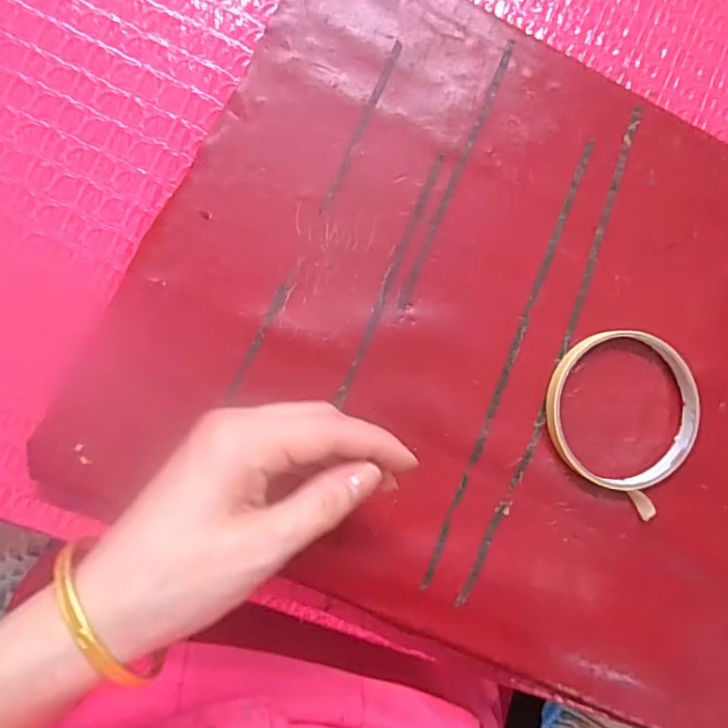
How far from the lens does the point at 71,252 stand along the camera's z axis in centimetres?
29.4

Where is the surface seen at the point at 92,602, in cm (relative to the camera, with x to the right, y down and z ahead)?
(-8.5, 7.3, 19.6)

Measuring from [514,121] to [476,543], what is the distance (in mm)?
220

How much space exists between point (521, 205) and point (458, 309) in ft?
0.216

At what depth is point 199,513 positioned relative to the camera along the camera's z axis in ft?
0.646

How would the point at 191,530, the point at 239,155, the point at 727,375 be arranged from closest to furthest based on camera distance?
the point at 191,530, the point at 239,155, the point at 727,375

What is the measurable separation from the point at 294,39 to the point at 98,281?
157 millimetres

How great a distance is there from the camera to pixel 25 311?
0.962 ft

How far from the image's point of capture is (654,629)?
334mm

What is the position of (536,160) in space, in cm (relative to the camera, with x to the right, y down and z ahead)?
(9.3, -11.0, 30.4)

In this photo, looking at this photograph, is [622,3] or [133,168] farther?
[622,3]

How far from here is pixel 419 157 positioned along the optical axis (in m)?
0.295

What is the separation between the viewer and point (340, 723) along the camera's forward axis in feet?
1.155

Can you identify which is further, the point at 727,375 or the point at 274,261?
the point at 727,375

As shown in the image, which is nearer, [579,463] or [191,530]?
[191,530]

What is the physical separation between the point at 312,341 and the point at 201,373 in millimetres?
56

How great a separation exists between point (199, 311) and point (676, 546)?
0.922 ft

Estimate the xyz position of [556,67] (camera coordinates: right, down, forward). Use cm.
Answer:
(10.4, -16.1, 30.1)

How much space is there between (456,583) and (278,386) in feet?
0.438

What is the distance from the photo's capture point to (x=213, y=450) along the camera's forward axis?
0.663 feet

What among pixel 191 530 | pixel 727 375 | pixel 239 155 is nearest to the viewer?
pixel 191 530

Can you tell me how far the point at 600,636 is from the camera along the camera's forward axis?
0.329 meters

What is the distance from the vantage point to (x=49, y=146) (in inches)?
11.42
